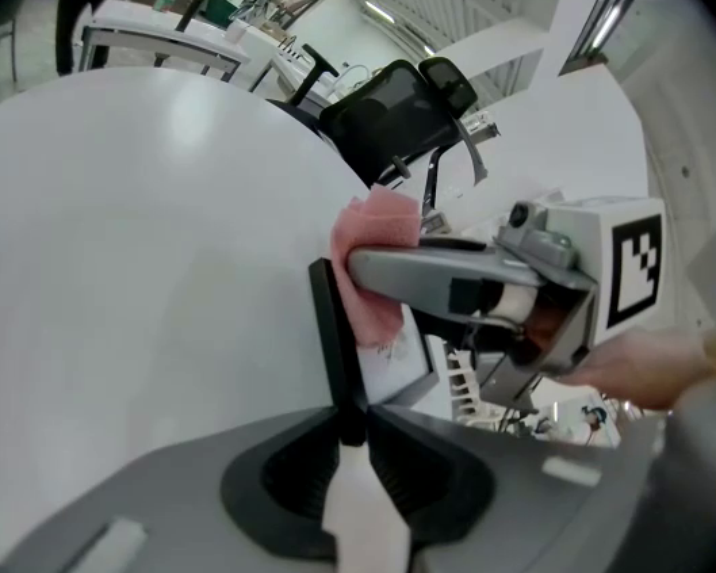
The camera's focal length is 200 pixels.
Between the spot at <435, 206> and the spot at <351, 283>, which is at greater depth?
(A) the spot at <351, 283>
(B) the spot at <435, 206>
B
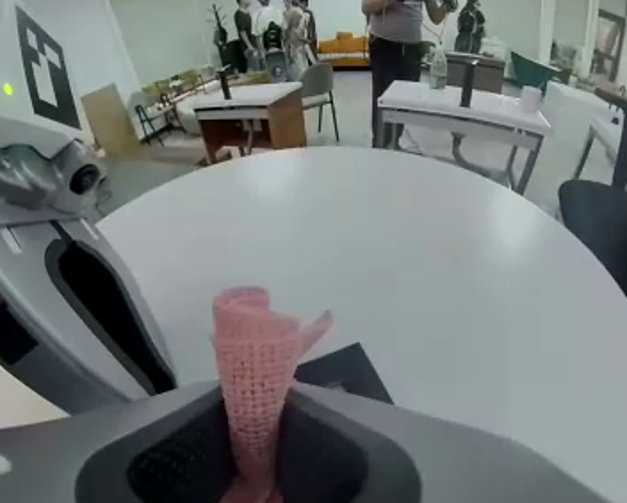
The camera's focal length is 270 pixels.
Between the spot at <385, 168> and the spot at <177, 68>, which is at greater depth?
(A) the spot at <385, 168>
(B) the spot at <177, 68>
B
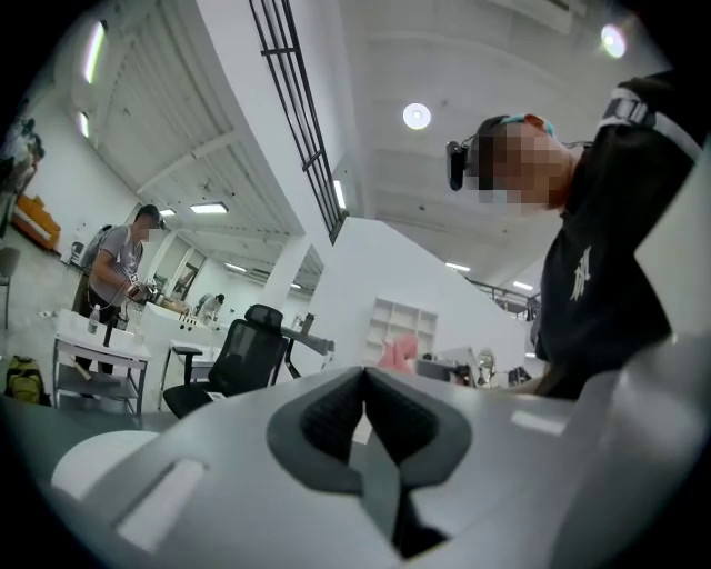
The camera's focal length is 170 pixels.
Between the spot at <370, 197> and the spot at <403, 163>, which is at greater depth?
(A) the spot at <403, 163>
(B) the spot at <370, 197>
B
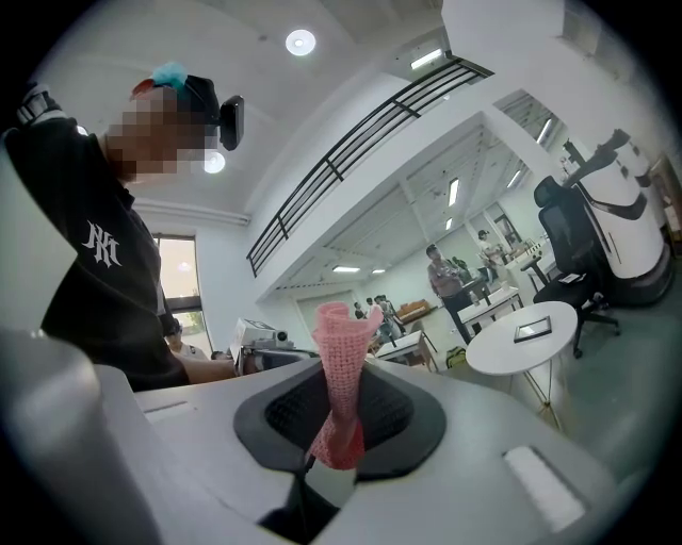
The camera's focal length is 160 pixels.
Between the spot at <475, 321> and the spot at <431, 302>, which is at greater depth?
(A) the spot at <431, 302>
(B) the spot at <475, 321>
A
